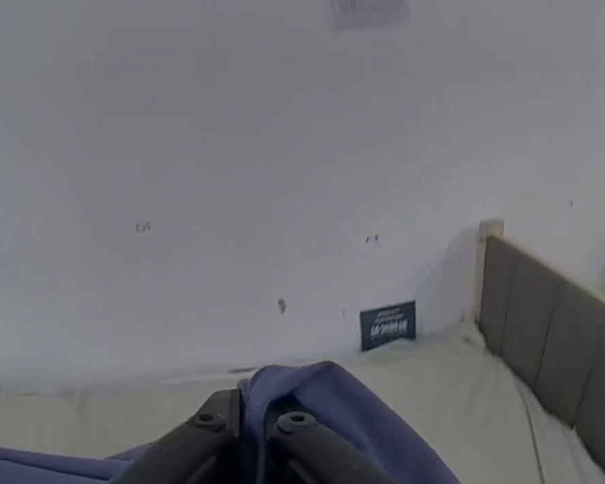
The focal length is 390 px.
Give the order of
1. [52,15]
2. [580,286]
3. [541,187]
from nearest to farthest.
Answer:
[580,286], [52,15], [541,187]

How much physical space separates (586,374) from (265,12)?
3.572 feet

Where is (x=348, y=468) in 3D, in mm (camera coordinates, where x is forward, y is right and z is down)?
(71, 10, 46)

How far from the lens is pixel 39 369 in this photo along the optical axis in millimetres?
1057

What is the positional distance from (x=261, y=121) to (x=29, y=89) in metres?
0.65

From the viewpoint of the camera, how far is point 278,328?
1.12 meters

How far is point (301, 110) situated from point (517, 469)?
37.55 inches

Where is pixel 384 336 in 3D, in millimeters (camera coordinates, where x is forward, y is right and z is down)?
(1174, 256, 291)

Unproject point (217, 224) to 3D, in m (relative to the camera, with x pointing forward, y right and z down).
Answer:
(1.010, -0.223, -0.046)

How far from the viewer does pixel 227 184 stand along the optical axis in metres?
0.98

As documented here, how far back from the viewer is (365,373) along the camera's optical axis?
1.03 meters

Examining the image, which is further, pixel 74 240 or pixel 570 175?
pixel 570 175

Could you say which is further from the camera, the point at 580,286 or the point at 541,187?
the point at 541,187

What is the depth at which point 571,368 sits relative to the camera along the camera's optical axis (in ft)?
2.17

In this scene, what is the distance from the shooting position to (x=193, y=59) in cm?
87.9

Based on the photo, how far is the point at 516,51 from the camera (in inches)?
38.52

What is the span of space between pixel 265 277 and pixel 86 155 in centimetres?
59.4

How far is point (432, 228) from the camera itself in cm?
109.7

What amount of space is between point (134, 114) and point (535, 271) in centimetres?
104.7

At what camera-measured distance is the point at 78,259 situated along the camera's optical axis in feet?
3.22

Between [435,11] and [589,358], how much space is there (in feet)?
3.03

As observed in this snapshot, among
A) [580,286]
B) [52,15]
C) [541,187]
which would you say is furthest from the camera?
[541,187]

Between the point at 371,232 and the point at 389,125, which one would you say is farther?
the point at 371,232
